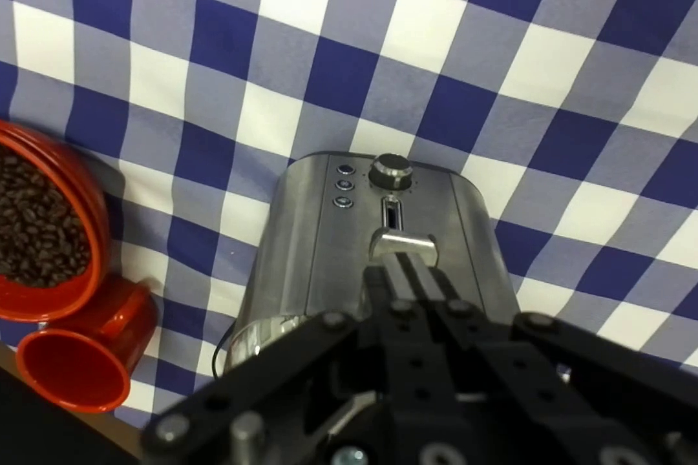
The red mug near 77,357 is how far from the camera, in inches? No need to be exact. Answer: 16in
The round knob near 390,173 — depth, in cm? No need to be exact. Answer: 27cm
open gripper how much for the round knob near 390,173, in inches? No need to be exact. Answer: 1in
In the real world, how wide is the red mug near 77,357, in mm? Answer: 76mm
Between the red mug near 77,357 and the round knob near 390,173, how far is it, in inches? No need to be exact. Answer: 12in
